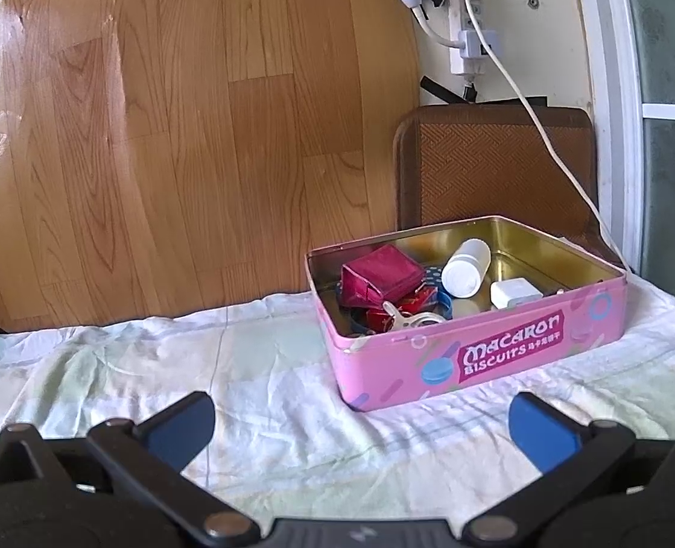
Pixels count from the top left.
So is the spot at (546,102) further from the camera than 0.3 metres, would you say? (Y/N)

Y

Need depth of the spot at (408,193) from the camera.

approx. 0.629 metres

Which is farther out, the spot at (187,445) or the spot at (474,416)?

the spot at (474,416)

